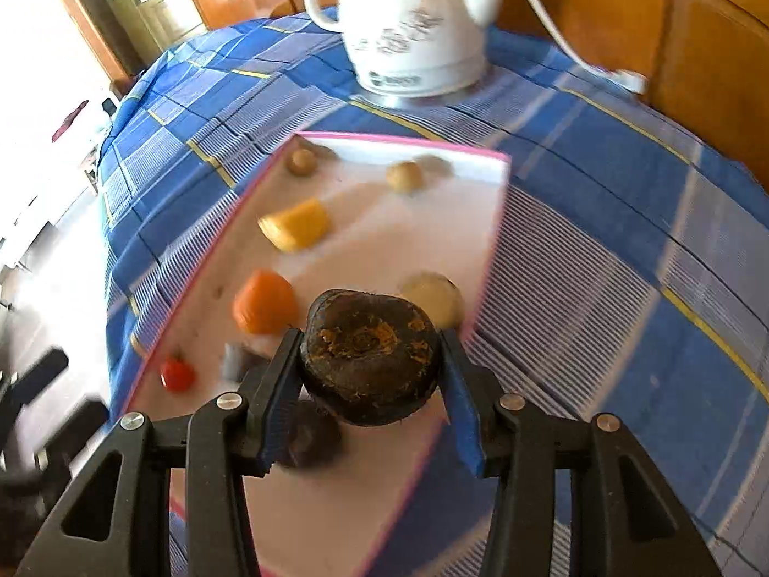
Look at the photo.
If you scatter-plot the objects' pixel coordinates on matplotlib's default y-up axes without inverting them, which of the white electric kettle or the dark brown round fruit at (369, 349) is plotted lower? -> the white electric kettle
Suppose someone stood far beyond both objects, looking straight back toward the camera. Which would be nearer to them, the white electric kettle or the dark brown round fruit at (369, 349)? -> the white electric kettle
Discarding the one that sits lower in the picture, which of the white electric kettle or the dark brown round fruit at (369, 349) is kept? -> the white electric kettle
